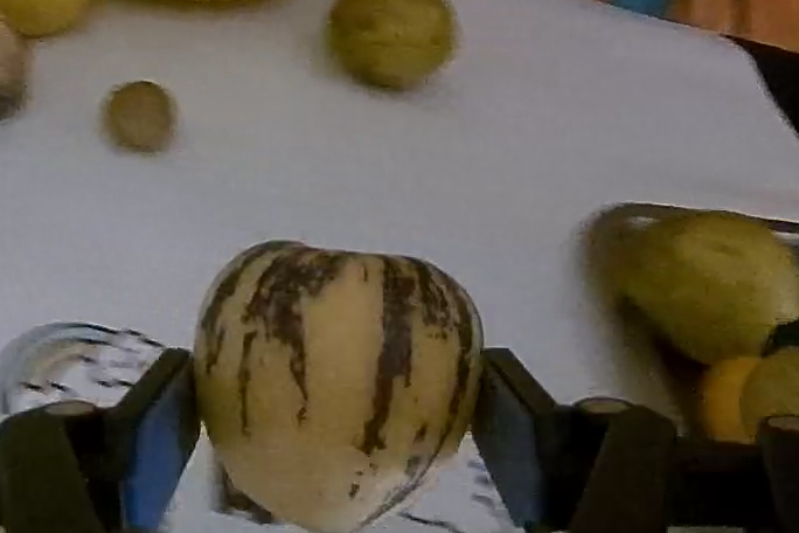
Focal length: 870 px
[request] If a divider is placed between the large yellow-green fruit @ x=707, y=276 and the striped melon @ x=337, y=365, on which side of it in the image does the striped melon end up, left or right?
[reply] Left
[request] Reading this image like a line of English text, which would you reach first, the large yellow-green fruit @ x=707, y=276 or the striped melon?
[reply] The striped melon
[request] Moving the striped melon and the large yellow-green fruit @ x=707, y=276 only sideways so that one eclipses the other as seen from the camera, which gets eclipsed, the large yellow-green fruit @ x=707, y=276 or the striped melon?
[reply] The large yellow-green fruit
